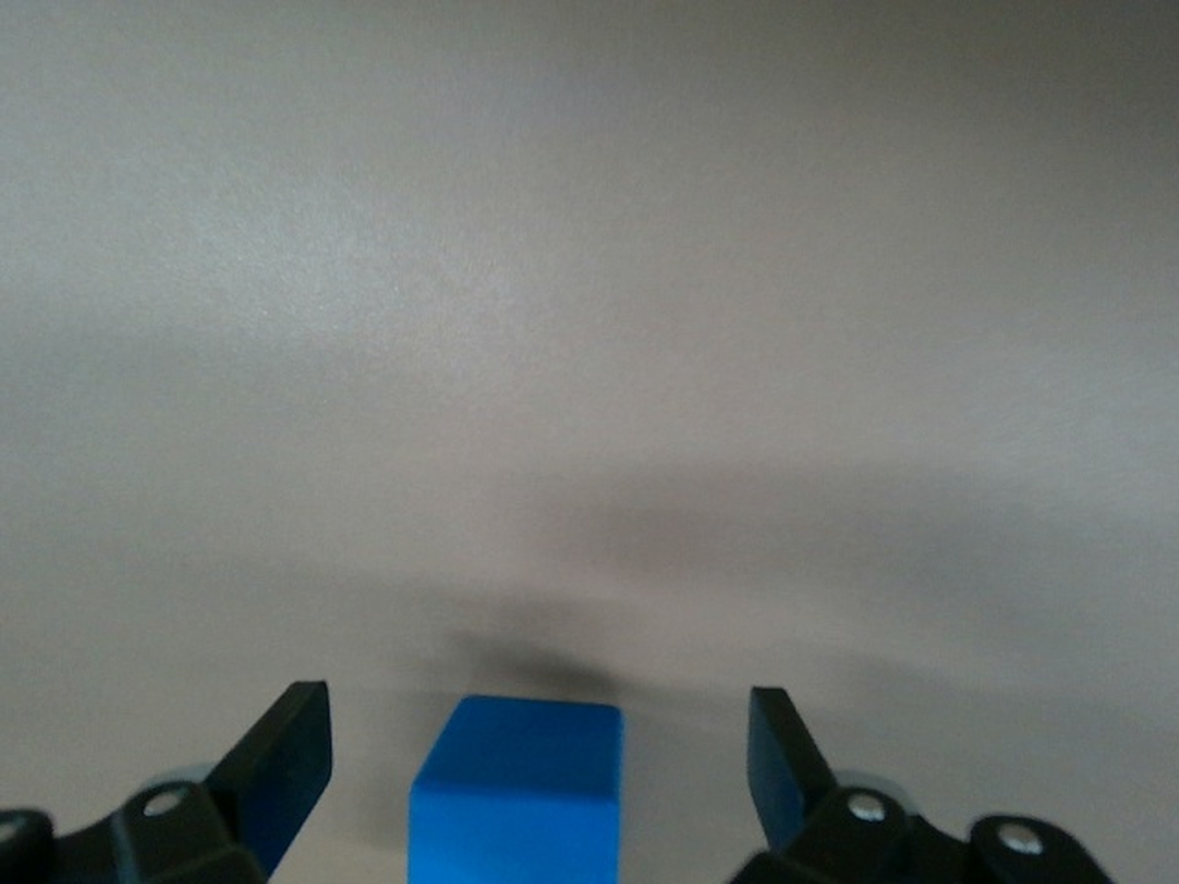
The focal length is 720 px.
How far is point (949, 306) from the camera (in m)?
0.195
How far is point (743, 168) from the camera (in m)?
0.195
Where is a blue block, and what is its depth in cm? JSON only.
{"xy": [520, 792], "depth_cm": 16.0}
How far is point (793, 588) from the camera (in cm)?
20.3
